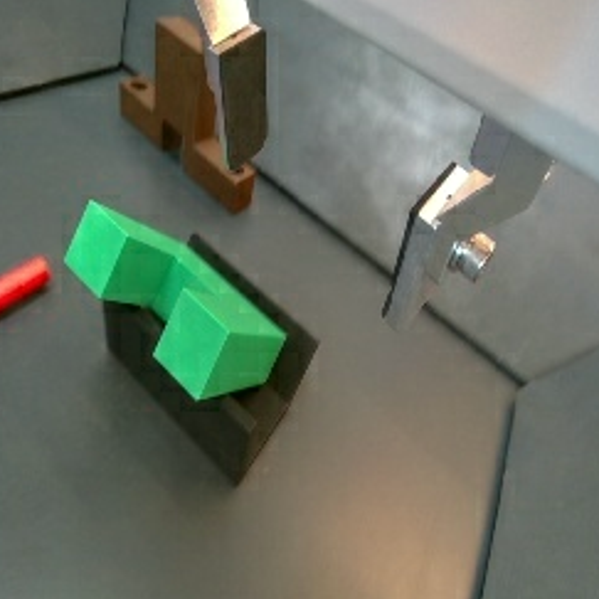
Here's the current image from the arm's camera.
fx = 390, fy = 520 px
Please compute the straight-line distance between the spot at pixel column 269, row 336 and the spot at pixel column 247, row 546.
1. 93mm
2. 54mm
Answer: 1
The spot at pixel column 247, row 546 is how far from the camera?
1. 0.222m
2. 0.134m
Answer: 1
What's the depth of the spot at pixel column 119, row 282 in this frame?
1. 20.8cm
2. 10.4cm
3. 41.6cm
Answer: 1
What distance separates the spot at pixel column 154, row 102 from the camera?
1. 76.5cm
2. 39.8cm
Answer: 2
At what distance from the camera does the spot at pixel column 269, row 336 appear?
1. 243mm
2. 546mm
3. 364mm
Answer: 1
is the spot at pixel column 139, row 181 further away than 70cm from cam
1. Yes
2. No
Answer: 2
